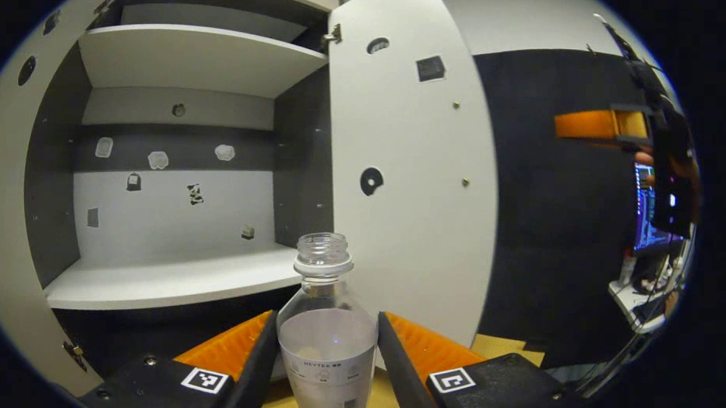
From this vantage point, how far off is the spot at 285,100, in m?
about 0.534 meters

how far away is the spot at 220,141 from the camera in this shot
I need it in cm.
about 48.7 centimeters

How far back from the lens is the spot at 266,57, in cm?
about 36.7 centimeters

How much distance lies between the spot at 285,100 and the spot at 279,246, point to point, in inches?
about 15.6 inches

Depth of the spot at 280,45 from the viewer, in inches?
about 13.3 inches

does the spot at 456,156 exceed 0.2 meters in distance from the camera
yes

